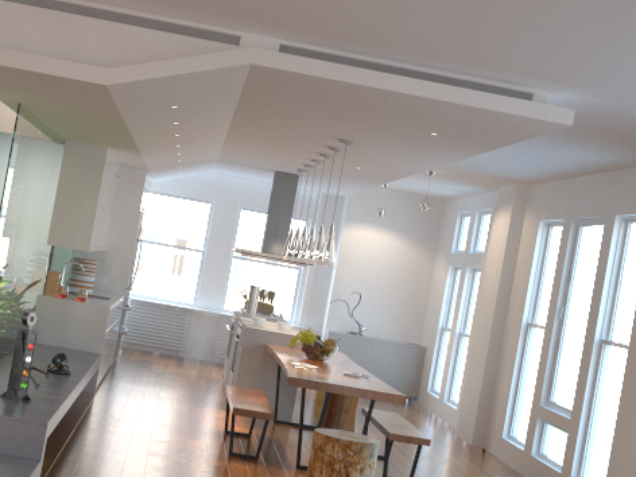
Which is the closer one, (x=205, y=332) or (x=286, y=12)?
(x=286, y=12)

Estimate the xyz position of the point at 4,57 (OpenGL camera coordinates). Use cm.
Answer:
(-165, 95, -628)

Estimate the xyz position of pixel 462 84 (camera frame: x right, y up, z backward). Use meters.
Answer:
(0.81, 0.87, -6.72)

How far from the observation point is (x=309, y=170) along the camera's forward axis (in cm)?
1286

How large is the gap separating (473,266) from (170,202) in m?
4.63

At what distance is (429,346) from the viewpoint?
15.5m

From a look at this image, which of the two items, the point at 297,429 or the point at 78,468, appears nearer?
the point at 78,468

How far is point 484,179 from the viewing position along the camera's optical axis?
40.6ft

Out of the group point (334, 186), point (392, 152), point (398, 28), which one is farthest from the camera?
point (334, 186)

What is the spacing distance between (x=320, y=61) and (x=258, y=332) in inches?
212

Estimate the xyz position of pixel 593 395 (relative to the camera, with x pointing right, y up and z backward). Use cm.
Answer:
(218, -124, -947)

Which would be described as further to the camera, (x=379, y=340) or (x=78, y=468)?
(x=379, y=340)

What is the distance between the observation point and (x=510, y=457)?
36.6ft

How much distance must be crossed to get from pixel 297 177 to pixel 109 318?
3310mm

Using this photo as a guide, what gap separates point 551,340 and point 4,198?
16.4 ft

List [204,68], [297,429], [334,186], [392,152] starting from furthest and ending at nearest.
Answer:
[334,186], [297,429], [392,152], [204,68]

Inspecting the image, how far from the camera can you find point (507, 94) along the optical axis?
266 inches

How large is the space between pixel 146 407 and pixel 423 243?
6.25 meters

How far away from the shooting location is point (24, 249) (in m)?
9.69

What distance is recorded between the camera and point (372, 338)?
15546 mm

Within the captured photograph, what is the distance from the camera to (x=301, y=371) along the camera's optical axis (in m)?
9.17

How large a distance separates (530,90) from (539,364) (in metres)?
4.58

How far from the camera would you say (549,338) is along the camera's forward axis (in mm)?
10649
